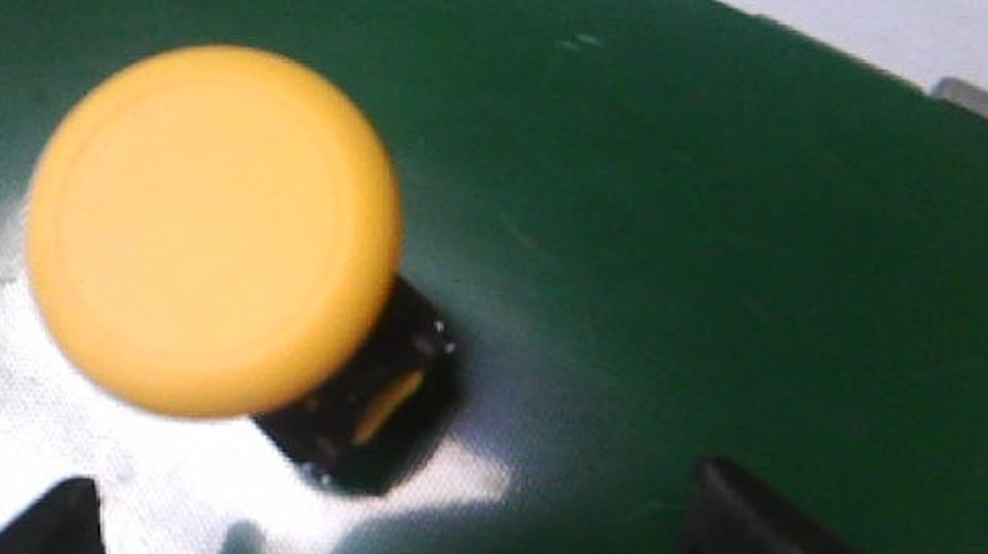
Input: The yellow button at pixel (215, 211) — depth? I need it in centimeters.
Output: approximately 10.0 centimetres
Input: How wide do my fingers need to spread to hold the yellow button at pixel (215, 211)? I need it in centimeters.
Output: approximately 3.8 centimetres
